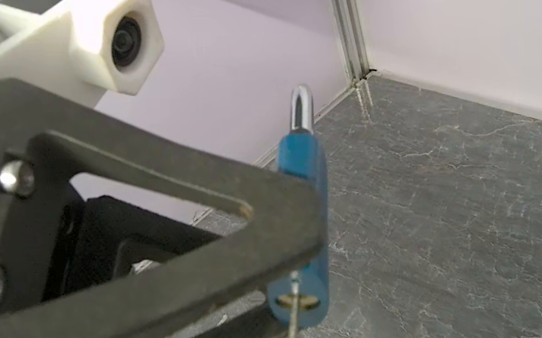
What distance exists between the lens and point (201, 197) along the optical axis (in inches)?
3.80

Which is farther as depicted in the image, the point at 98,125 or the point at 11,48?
the point at 11,48

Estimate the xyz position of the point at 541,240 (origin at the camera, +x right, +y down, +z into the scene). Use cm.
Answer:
(29.1, 7.2, 46.9)

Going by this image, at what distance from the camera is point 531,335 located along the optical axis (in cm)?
40.9

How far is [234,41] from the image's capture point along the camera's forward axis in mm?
687

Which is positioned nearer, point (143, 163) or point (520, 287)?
point (143, 163)

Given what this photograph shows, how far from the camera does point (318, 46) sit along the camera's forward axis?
2.609ft

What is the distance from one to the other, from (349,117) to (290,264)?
67.5 centimetres

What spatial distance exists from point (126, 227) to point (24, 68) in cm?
5.7

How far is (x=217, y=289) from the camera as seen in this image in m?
0.084

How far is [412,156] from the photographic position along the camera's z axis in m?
0.625

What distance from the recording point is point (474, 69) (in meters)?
0.669

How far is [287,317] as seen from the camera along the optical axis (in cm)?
11.4

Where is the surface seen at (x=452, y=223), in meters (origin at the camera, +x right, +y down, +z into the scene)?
(0.218, 0.060, 0.522)

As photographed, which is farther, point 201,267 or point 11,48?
point 11,48

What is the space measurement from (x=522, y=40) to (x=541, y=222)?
9.79 inches

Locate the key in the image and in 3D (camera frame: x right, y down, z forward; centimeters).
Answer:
(298, 318), at (0.7, 3.5, 11.2)
